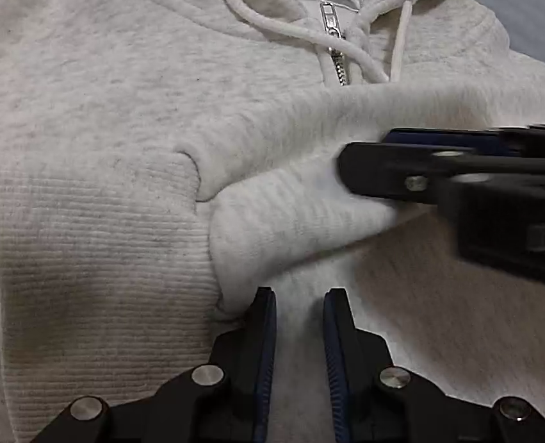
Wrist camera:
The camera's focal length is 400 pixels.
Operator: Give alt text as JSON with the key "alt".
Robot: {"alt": "Close-up of black grippers over a folded piece of pale grey clothing"}
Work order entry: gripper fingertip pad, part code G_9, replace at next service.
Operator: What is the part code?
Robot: G_9
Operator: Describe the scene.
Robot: A pale grey sweatshirt-like garment with a ribbed section, a zip and drawstrings fills most of the view. Black gripper fingers reach in from the bottom edge, and another black mechanical part with metal fasteners, slightly blurred, comes in from the right. A small patch of plain grey-blue surface shows at the top right.
Operator: Is the surface at (x=43, y=211) further away from the camera than the light grey fleece zip-neck hoodie @ (x=141, y=102)? Yes or no?
Robot: No.
Operator: Are the camera and the surface at (x=234, y=230) separated by more than 2 inches? Yes or no?
Robot: Yes.
Operator: Give me the depth of the surface at (x=144, y=58). Report lengths in inches. Reply in plain English.
Robot: The depth of the surface at (x=144, y=58) is 5.7 inches.
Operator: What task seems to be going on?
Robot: The garment is apparently being folded or arranged with grippers.
